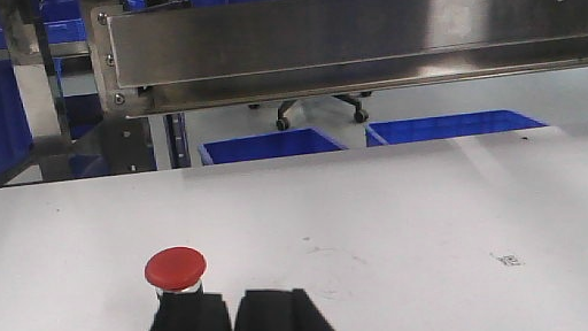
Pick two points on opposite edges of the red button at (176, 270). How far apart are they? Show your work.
Actual span ~ 4.0 cm
Endpoints: (144, 275), (207, 266)
Apparent span = sqrt((207 - 144)**2 + (275 - 266)**2) = 64 px
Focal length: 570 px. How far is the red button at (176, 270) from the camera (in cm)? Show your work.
Depth = focal length * actual span / apparent span = 570 * 4.0 / 64 = 35.6 cm
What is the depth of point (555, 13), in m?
0.55
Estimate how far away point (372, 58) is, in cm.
56.2
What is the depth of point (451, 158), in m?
0.58
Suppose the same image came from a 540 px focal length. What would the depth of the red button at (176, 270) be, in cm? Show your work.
Depth = focal length * actual span / apparent span = 540 * 4.0 / 64 = 33.8 cm
